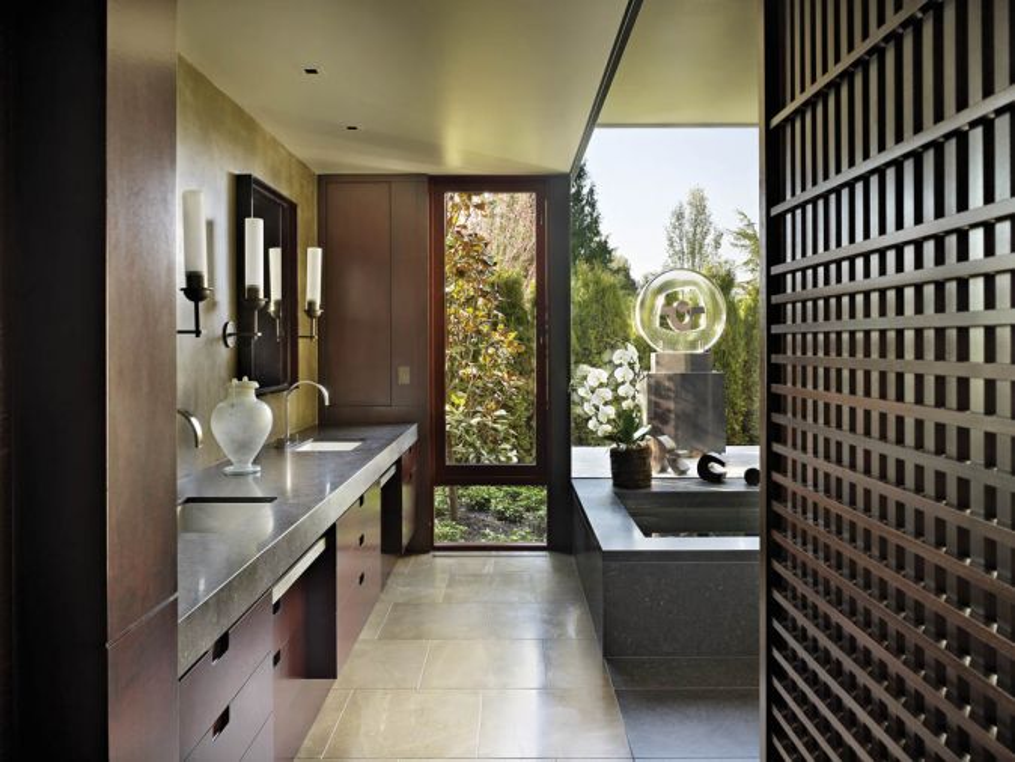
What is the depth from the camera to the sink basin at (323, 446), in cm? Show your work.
Opposite edges: (296, 445), (357, 447)
True span across the line of sight ≈ 30.8 cm
Apparent span = sqrt((357 - 296)^2 + (447 - 445)^2) = 61 px
Focal length ≈ 800 px
Distance from the camera = focal length * true span / apparent span = 800 * 30.8 / 61 = 403.9 cm
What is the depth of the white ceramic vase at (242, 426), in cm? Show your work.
Opposite edges: (254, 380), (227, 475)
True span across the line of sight ≈ 36.0 cm
Apparent span = sqrt((254 - 227)^2 + (475 - 380)^2) = 99 px
Distance from the camera = focal length * true span / apparent span = 800 * 36.0 / 99 = 290.9 cm
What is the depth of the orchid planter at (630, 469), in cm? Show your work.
Opposite edges: (630, 445), (630, 489)
True span across the line of sight ≈ 25.0 cm
Apparent span = 489 - 445 = 44 px
Distance from the camera = focal length * true span / apparent span = 800 * 25.0 / 44 = 454.5 cm
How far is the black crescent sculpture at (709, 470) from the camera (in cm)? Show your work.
Opposite edges: (711, 453), (711, 483)
True span across the line of sight ≈ 17.3 cm
Apparent span = 483 - 453 = 30 px
Distance from the camera = focal length * true span / apparent span = 800 * 17.3 / 30 = 461.3 cm
